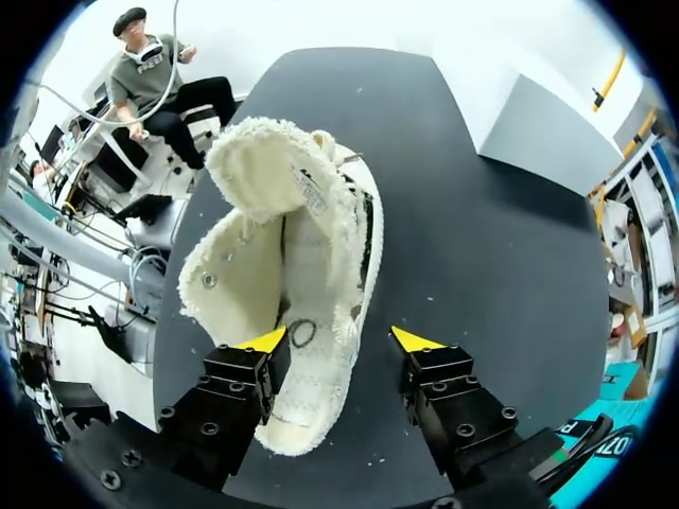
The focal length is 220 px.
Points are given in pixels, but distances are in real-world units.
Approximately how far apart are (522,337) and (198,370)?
335mm

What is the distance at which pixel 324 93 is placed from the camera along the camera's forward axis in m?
0.29

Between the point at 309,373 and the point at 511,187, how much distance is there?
320 mm

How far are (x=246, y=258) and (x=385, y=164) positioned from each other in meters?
0.18

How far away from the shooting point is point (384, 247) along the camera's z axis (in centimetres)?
20.6

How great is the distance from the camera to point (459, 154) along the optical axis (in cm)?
24.4

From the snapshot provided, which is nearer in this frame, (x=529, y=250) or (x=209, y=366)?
(x=209, y=366)

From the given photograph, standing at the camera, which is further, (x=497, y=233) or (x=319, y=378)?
(x=497, y=233)

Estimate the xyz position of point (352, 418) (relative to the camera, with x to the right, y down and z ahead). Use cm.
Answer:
(1.0, 14.3, 15.5)

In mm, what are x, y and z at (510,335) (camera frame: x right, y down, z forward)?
(174, 85, 169)

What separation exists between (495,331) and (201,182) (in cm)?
38.5

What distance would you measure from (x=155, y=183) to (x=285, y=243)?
69.00 inches

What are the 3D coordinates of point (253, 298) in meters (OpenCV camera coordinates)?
(-0.062, 0.033, 0.147)

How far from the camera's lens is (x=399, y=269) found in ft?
0.65

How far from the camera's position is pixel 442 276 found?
0.20 meters

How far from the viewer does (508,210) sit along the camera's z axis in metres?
0.21

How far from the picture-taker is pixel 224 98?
91.5 cm

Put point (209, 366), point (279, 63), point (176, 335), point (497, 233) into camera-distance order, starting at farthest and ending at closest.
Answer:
point (279, 63) → point (497, 233) → point (176, 335) → point (209, 366)

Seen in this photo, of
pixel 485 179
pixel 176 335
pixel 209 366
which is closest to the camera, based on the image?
pixel 209 366

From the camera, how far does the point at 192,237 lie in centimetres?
21.9

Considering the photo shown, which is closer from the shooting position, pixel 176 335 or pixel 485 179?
pixel 176 335

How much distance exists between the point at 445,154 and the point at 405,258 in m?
0.15

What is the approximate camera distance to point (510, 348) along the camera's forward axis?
0.16 meters
